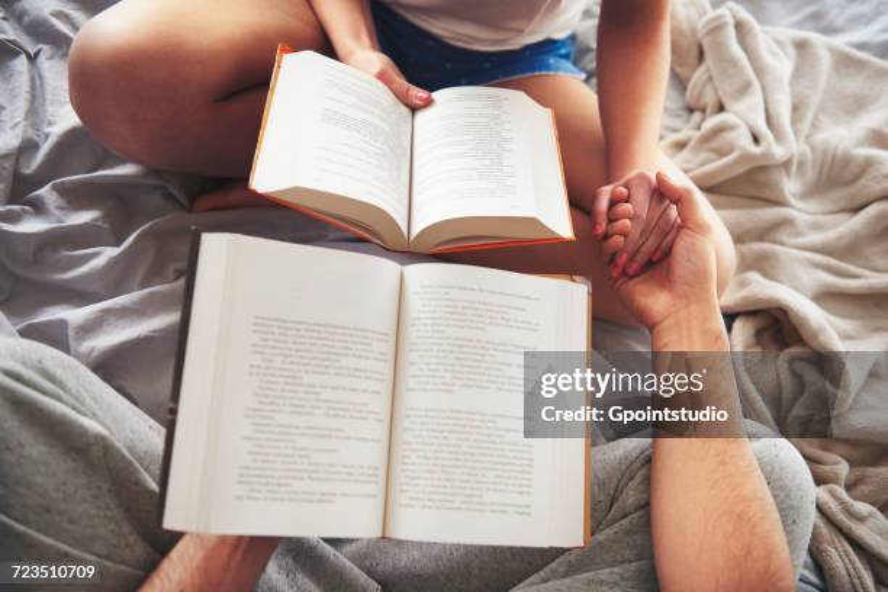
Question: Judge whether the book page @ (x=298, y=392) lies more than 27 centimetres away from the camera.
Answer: Yes

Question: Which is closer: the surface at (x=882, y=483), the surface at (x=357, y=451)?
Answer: The surface at (x=357, y=451) is closer to the camera.

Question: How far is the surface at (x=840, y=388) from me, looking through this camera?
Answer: It's about 84.0 centimetres away.

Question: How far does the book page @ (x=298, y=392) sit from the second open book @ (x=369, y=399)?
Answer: Around 5.1 centimetres, point to point.

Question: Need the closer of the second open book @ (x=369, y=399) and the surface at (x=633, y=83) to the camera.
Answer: Closer: the second open book @ (x=369, y=399)

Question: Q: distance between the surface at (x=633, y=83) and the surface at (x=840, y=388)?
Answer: Just about 36.1 centimetres.

